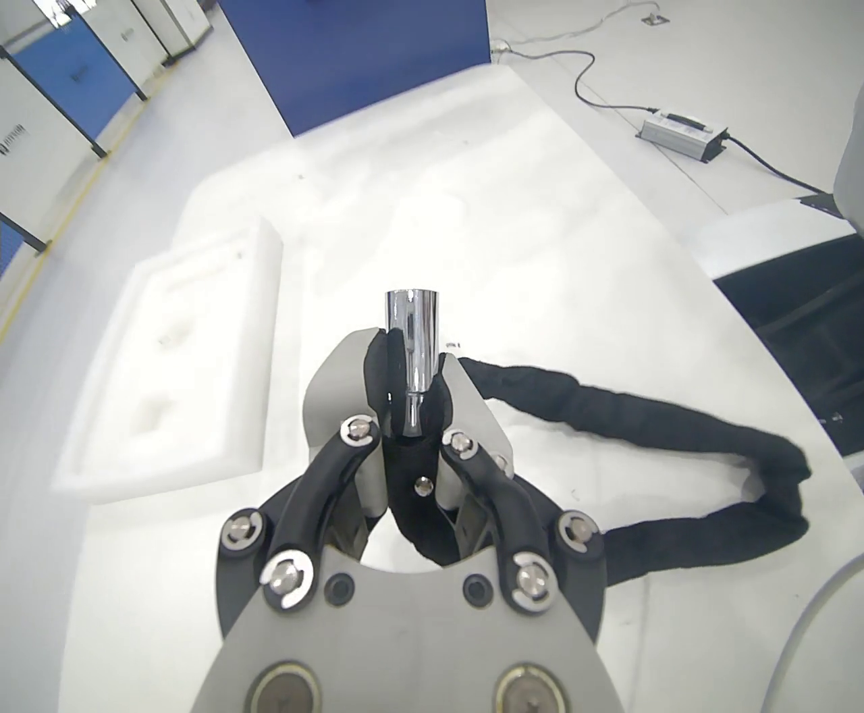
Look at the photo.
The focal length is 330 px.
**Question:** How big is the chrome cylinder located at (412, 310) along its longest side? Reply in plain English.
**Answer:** About 5 cm, I think.

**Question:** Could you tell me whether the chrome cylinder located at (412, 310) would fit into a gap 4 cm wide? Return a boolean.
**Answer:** true

